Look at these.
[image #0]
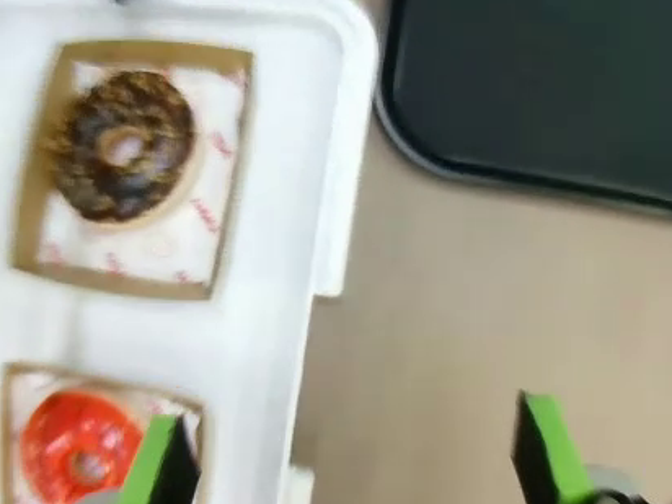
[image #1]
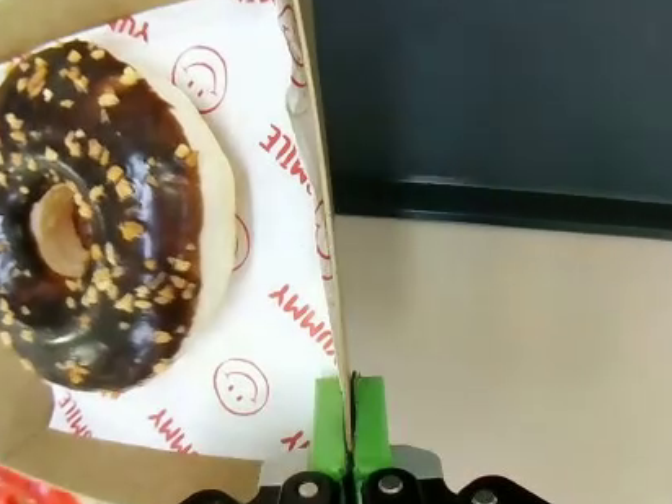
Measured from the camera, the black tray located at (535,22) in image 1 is 22.8 cm away.
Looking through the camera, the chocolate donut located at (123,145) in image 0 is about 31.9 cm away.
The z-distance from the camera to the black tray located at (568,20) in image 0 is 35.1 cm.
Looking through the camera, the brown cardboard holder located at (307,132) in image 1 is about 13.1 cm away.
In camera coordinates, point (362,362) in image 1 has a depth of 28.3 cm.
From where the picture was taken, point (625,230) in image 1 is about 23.7 cm away.
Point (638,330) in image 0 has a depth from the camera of 33.9 cm.
